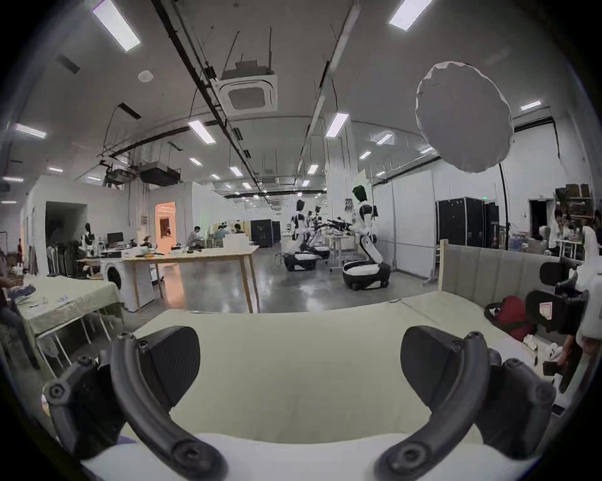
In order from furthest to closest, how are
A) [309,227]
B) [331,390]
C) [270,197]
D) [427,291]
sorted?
[270,197], [309,227], [427,291], [331,390]

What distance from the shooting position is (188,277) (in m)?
3.547

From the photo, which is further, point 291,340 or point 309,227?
point 309,227

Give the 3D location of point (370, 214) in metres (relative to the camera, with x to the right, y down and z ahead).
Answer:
(0.957, -0.367, 2.330)

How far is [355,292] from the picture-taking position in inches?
95.11

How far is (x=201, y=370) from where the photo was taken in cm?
48.3

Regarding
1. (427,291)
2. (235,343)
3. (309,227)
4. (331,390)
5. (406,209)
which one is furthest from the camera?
(309,227)

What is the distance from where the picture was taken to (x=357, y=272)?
2411mm

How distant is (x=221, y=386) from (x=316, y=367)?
0.343 metres

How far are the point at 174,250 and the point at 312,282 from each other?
220.5cm

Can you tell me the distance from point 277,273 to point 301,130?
18.852 ft

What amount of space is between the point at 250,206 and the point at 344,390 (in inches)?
309.74

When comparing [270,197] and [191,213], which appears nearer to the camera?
[191,213]

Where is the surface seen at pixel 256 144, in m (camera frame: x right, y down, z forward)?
(-2.048, -4.381, 7.176)

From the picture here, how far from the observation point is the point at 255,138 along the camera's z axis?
260.85 inches

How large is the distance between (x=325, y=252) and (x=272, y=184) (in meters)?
4.930

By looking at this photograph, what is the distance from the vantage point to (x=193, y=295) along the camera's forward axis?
2472 mm

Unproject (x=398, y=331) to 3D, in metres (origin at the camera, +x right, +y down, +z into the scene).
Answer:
(0.457, 0.427, 0.693)

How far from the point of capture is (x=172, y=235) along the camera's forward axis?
5.989m

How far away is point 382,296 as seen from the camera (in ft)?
6.987

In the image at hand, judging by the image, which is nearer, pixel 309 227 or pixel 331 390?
pixel 331 390

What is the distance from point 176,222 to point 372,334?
7.407 metres

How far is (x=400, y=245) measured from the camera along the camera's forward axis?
3021 millimetres
